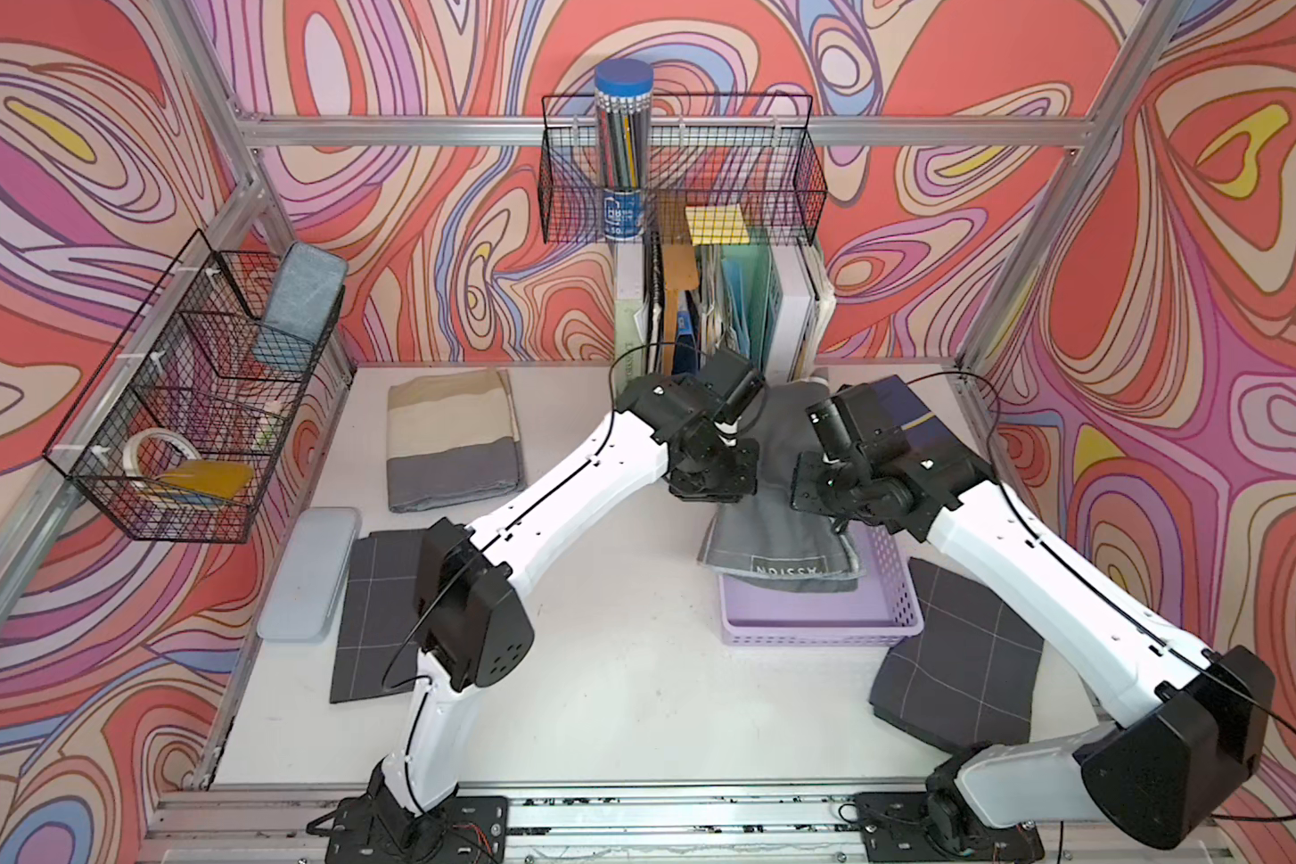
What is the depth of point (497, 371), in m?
1.190
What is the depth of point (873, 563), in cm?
96.2
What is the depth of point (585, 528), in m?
0.557
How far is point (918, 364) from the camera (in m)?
1.258
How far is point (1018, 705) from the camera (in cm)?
82.7
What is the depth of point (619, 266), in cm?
96.6
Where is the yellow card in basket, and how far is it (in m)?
(213, 478), 0.683 m
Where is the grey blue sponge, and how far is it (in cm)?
(310, 281), 82.5 cm
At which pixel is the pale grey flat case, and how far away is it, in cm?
(318, 549), 95.7 cm
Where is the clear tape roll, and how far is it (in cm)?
(192, 449), 74.7 cm
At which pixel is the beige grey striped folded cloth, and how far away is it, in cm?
(453, 440), 110.9 cm
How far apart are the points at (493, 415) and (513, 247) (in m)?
0.285
